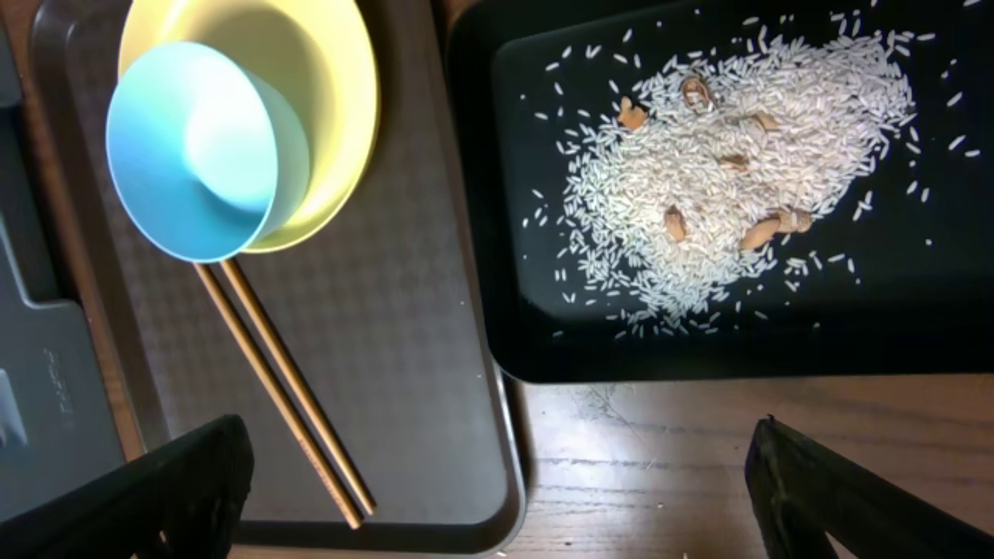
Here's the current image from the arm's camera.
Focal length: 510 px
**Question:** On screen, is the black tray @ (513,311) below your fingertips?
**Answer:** No.

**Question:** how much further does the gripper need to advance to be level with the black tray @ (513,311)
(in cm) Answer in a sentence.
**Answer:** Looking down the gripper's axis, the fingertips are behind the black tray @ (513,311) by 18.4 centimeters.

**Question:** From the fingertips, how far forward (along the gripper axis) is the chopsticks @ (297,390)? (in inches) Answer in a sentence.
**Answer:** The approach depth from the fingertips to the chopsticks @ (297,390) is about 8.3 inches.

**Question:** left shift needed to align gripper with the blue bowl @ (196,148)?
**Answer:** yes

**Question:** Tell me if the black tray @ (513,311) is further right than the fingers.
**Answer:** yes

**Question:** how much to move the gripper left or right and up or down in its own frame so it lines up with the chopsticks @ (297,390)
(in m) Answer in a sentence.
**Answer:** To line the gripper up with the chopsticks @ (297,390) in its own frame, it should move 0.136 meters to the left and 0.144 meters down.

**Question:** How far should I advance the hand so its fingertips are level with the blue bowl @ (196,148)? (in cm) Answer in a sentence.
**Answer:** The remaining forward travel before the fingers are even with the blue bowl @ (196,148) is 25.9 centimeters.

